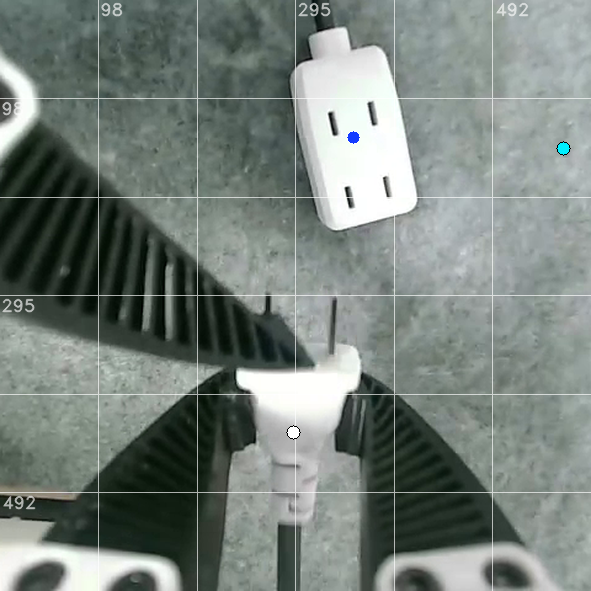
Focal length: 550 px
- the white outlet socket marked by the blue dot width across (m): 0.031
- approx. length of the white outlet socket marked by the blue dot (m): 0.056
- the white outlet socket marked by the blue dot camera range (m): 0.164
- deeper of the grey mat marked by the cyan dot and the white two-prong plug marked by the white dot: grey mat
